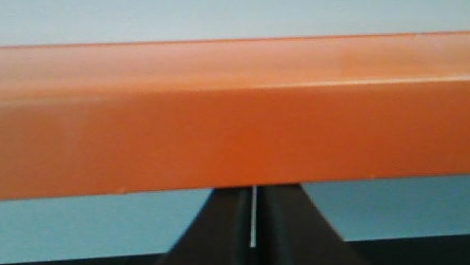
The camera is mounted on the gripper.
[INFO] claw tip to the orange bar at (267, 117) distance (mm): 31
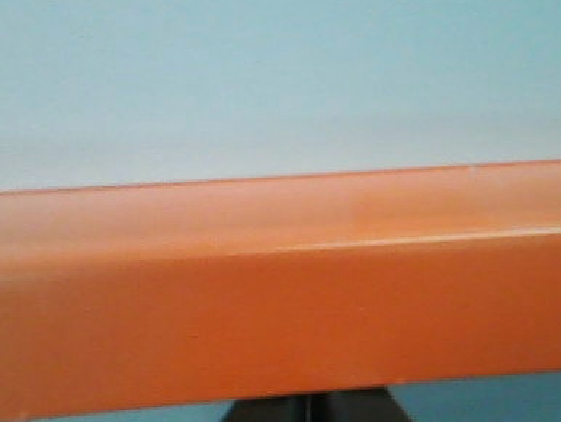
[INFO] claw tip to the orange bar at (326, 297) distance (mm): 37
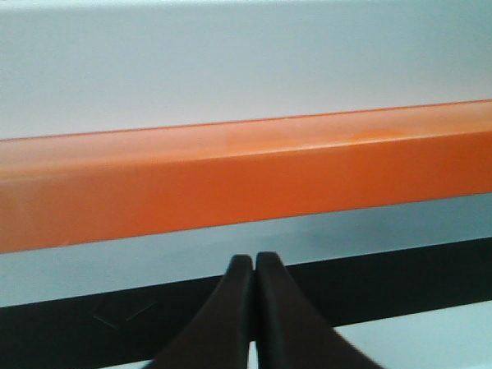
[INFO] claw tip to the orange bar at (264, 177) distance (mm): 31
